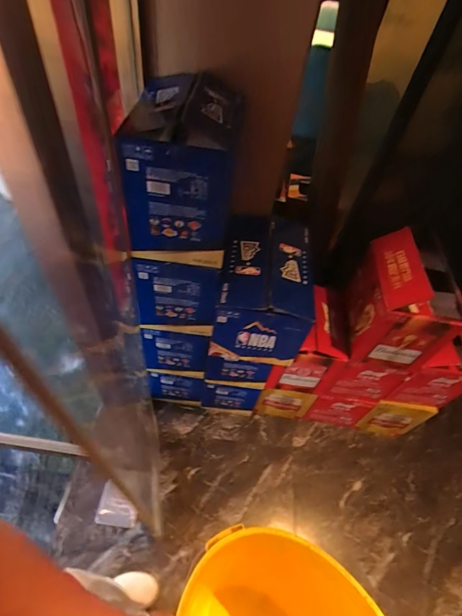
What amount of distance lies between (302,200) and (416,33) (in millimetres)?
715

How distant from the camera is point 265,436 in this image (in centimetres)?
137.7

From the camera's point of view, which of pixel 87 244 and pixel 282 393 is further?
pixel 282 393

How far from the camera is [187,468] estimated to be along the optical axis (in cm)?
126.0

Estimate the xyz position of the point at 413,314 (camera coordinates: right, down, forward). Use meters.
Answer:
(0.473, 0.017, 0.893)

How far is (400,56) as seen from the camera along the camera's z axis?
44.26 inches

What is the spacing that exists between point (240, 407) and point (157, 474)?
39.5cm

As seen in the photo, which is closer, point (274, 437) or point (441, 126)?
point (441, 126)

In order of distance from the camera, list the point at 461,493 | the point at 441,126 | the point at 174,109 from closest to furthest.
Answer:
the point at 174,109, the point at 441,126, the point at 461,493

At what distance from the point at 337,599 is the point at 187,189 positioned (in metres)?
0.723

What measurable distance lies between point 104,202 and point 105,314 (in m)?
0.373

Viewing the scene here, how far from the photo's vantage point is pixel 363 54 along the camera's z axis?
1.019 meters

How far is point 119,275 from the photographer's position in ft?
2.742

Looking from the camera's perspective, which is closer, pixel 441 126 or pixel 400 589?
pixel 441 126

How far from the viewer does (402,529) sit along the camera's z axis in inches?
47.60

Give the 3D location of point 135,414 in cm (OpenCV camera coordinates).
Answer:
(-37.2, 41.7, 132.1)

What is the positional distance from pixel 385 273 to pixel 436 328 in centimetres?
19.5

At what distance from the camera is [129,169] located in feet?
2.075

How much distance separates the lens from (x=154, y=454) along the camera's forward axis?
4.183ft

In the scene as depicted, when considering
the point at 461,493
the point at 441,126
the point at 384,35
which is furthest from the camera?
the point at 461,493

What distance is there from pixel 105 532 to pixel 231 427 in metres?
0.556

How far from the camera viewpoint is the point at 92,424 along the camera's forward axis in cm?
124.8

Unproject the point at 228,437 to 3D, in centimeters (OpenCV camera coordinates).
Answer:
(-1.3, 52.2, 135.9)
